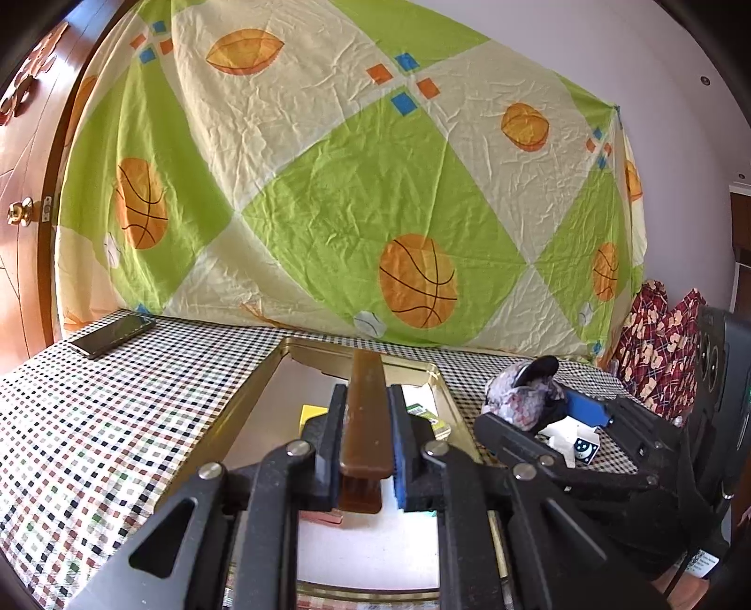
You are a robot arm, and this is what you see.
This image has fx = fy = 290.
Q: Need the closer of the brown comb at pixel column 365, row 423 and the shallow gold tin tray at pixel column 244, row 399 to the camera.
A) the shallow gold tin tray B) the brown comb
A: B) the brown comb
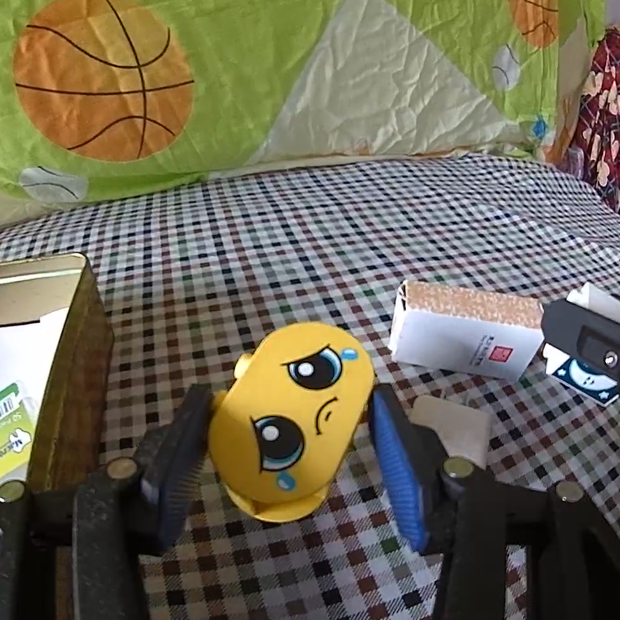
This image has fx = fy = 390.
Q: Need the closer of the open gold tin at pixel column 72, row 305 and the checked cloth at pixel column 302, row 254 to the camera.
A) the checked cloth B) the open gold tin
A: B) the open gold tin
